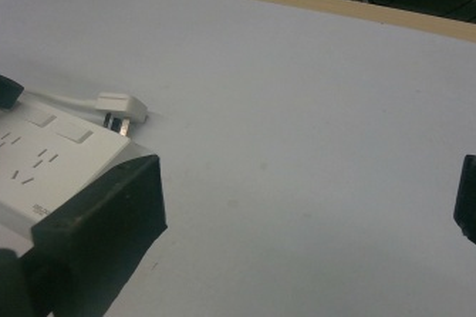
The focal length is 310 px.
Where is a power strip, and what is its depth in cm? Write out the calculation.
Pixel: (46, 151)
Edges: (16, 231), (65, 113)
Apparent size = sqrt((65 - 16)**2 + (231 - 113)**2) = 128 px
Real size ~ 10.8 cm
Depth = focal length * real size / apparent size = 310 * 10.8 / 128 = 26.2 cm
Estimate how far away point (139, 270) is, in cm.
21.3
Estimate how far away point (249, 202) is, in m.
0.25
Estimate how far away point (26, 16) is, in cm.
45.8
